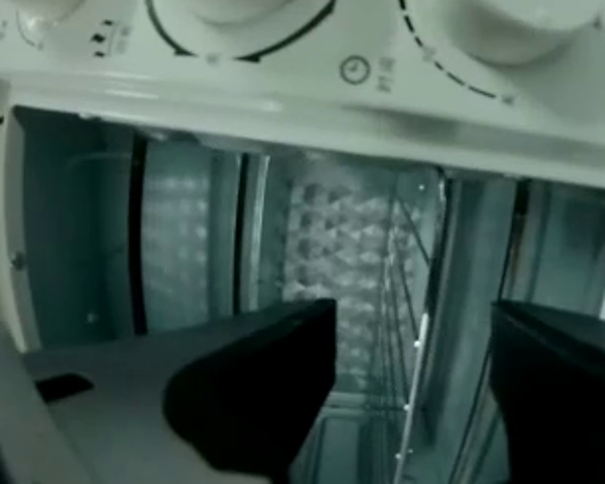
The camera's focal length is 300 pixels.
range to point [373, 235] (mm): 319
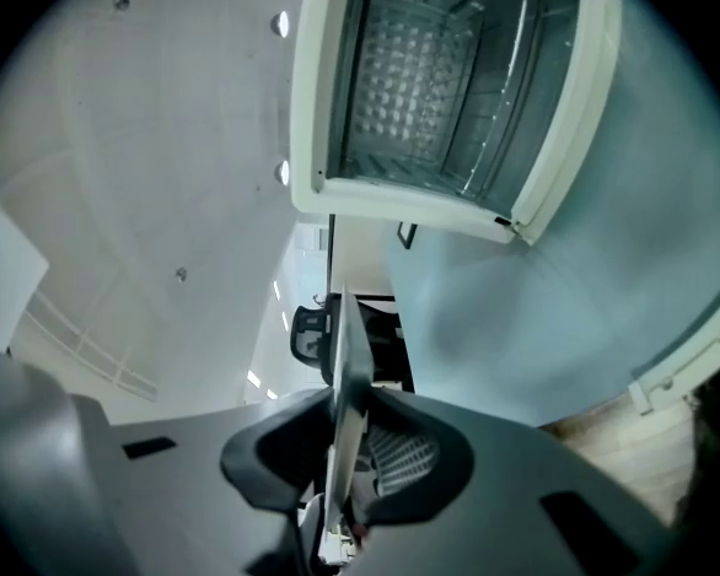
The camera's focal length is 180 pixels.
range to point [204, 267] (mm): 2585
